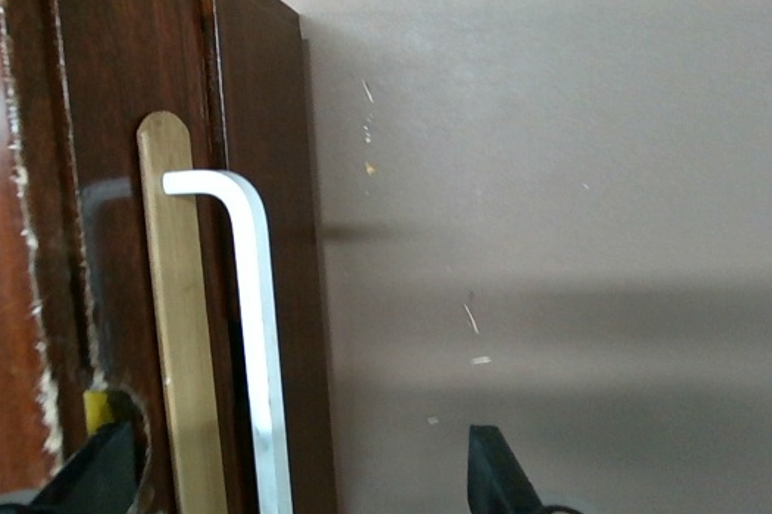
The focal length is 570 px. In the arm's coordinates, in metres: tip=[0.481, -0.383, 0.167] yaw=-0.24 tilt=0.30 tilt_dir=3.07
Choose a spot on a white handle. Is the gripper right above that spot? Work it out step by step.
White handle: at (231, 188)
Spot straight below the gripper: (408, 289)
Offset right in the image: about -0.029 m
Offset up in the image: about 0.070 m
Image right, in the arm's axes = (cos(yaw), sin(yaw)) = (cos(-0.24), sin(-0.24)) = (0.971, -0.238)
Image up, in the arm's axes = (-sin(yaw), cos(yaw)) = (0.238, 0.971)
Move = offset right * image right + offset up * image up = -0.029 * (0.971, -0.238) + 0.070 * (0.238, 0.971) = (-0.011, 0.075) m
Target = tip + move = (0.481, -0.383) + (-0.011, 0.075) = (0.470, -0.308) m
Length of the move = sqrt((-0.011)^2 + 0.075^2) = 0.076 m
Lined up (within 0.02 m)? 0.076 >= 0.02, so no
